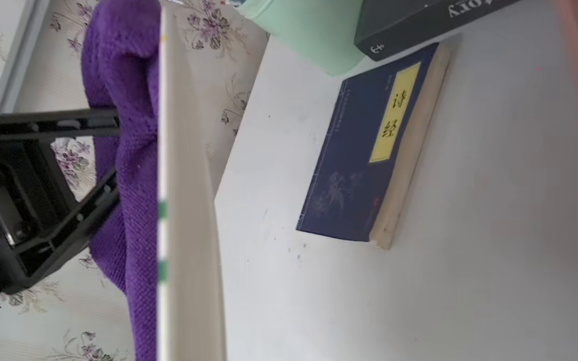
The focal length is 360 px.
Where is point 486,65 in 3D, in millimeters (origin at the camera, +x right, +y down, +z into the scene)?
(158, -86, 368)

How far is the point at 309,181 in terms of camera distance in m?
0.49

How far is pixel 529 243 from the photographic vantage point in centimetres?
28.3

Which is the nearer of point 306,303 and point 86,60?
point 86,60

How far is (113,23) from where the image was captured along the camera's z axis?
117 millimetres

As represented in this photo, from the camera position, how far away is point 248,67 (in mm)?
784

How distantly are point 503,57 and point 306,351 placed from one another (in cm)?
30.1

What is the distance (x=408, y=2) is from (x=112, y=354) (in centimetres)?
70.0

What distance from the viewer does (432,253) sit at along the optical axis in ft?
1.08

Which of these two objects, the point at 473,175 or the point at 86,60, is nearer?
the point at 86,60

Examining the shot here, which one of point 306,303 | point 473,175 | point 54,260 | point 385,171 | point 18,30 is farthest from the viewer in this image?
point 18,30

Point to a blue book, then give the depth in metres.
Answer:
(370, 150), 0.416 metres

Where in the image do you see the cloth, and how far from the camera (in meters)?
(135, 191), 0.128 meters

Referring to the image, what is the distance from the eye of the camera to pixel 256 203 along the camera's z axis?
571 mm

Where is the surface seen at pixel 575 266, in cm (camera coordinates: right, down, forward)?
(16.7, 5.2, 26.1)

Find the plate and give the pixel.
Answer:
(186, 245)

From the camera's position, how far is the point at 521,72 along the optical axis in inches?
13.47

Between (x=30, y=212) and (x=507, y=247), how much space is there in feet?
0.99

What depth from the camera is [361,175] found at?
0.41 m

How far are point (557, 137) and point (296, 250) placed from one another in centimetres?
25.3
